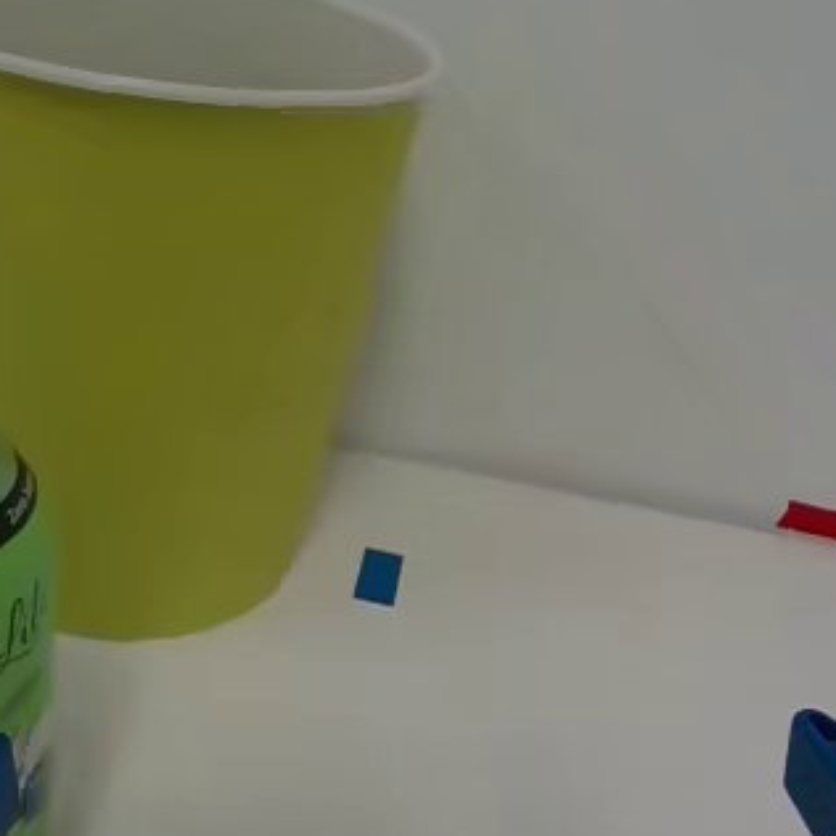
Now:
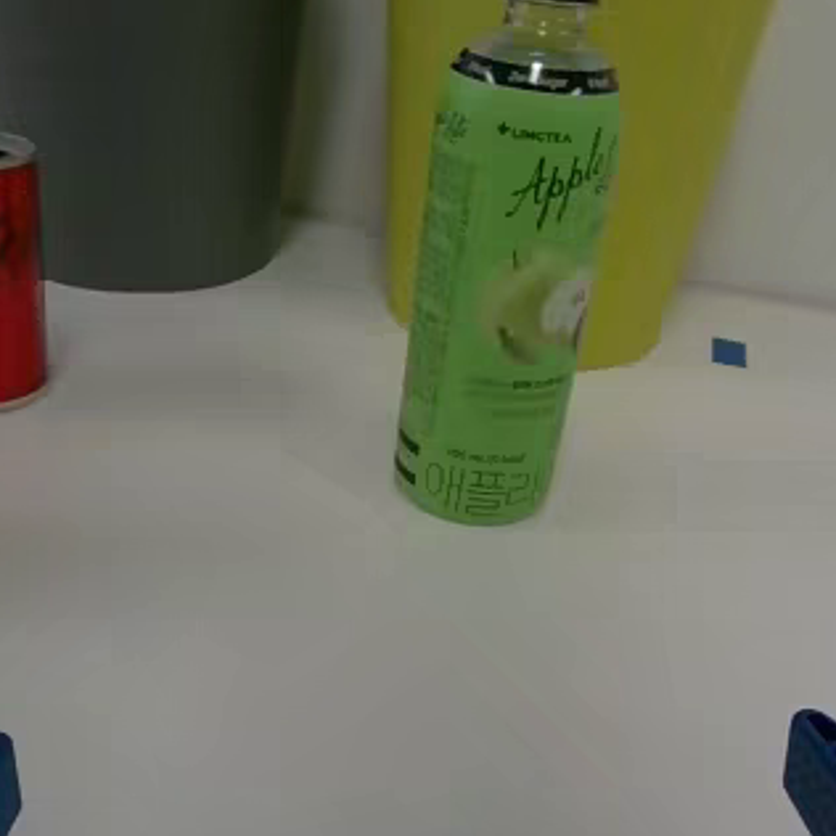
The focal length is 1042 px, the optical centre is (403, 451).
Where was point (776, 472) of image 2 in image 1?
[382, 813]
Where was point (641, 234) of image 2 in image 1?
[232, 491]
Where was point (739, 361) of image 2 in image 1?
[386, 590]
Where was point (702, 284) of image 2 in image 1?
[376, 444]
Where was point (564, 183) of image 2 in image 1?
out of view
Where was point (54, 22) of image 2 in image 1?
out of view
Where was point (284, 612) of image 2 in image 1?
out of view
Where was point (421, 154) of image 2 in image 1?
out of view
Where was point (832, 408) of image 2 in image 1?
[482, 669]
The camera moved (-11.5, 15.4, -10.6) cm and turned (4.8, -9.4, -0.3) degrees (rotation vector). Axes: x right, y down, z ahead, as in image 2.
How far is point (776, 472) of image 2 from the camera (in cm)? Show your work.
In image 1: (382, 813)
Lens distortion: small
With the camera's turn undone = (382, 813) rotated by (-4.8, 9.4, 0.3) degrees = (554, 919)
Disparity in y = 919 − 472 = 447 px
Pixels from centre = 919 − 451 = 468 px
Depth = (focal length × move down − pixels from centre × move ahead) / disparity = (1042 × 15.4 − 468 × (-10.6)) / 447 = (16046.8 − (-4960.8)) / 447 = 21007.6 / 447 = 47.0 cm
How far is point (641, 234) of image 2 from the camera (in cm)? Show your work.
In image 1: (232, 491)
Lens distortion: small
With the camera's turn undone = (232, 491) rotated by (-4.8, 9.4, 0.3) degrees = (404, 578)
Disparity in y = 578 − 234 = 344 px
Pixels from centre = 578 − 451 = 127 px
Depth = (focal length × move down − pixels from centre × move ahead) / disparity = (1042 × 15.4 − 127 × (-10.6)) / 344 = (16046.8 − (-1346.2)) / 344 = 17393 / 344 = 50.6 cm
